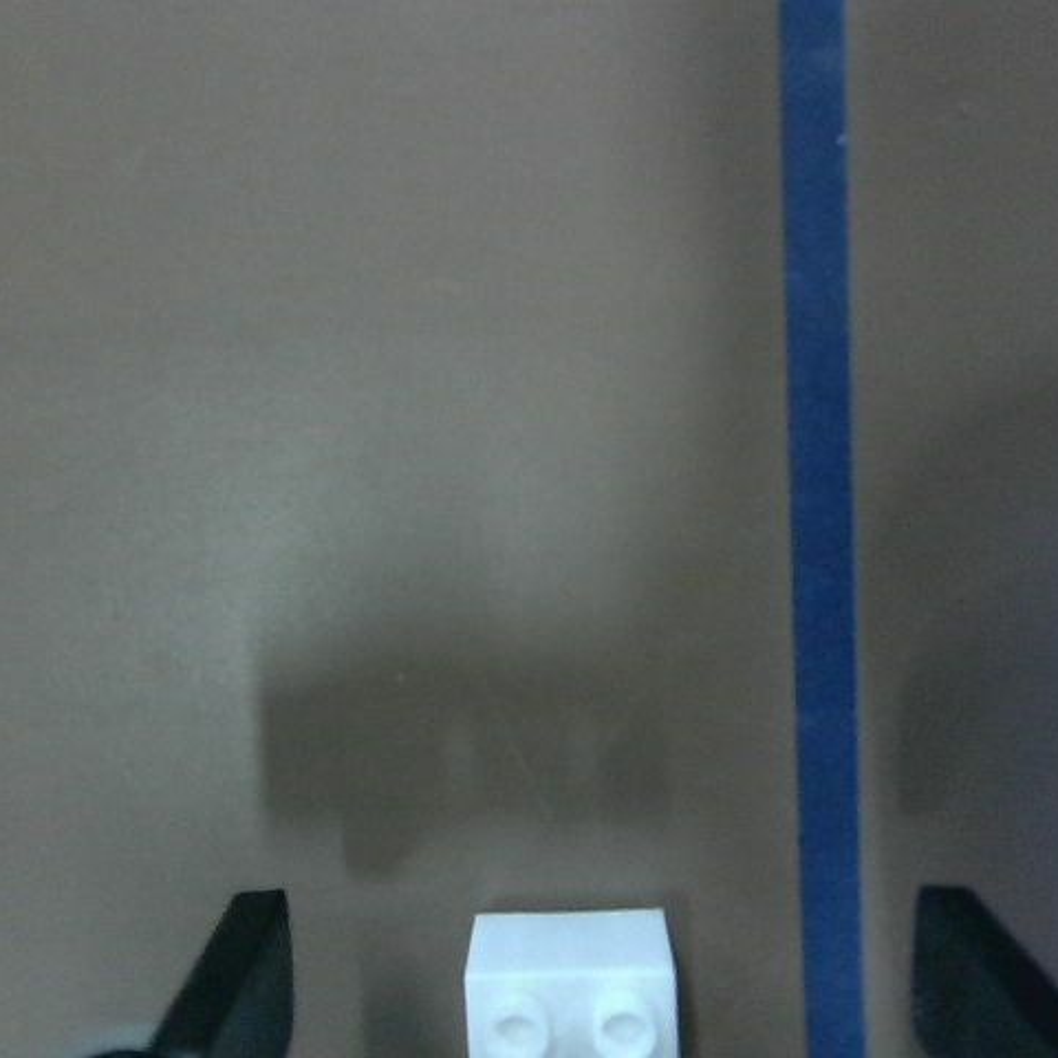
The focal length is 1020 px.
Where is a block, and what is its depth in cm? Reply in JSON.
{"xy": [569, 979], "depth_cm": 15.3}
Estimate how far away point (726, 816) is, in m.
0.166
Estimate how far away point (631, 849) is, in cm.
16.7
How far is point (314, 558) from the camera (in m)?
0.162
